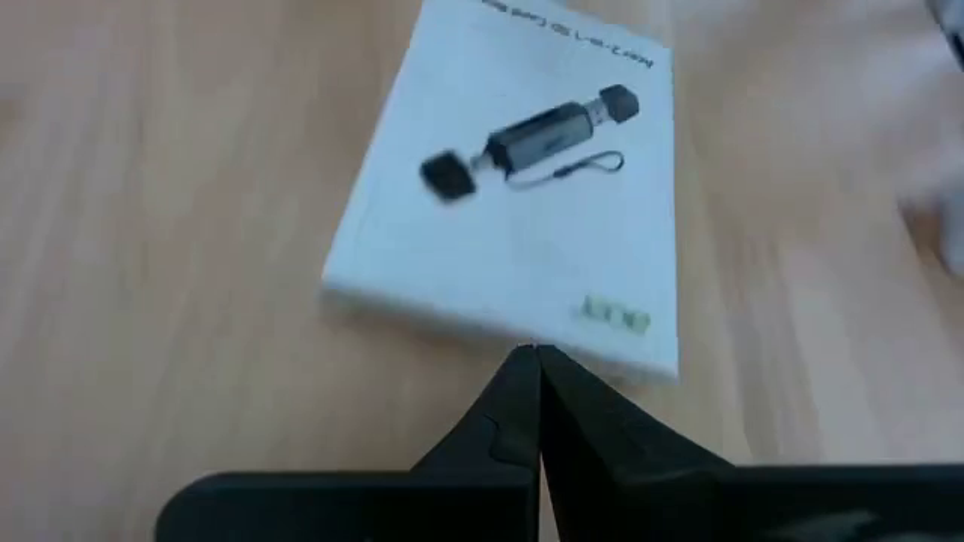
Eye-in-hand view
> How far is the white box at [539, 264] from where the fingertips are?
About 0.9 inches.
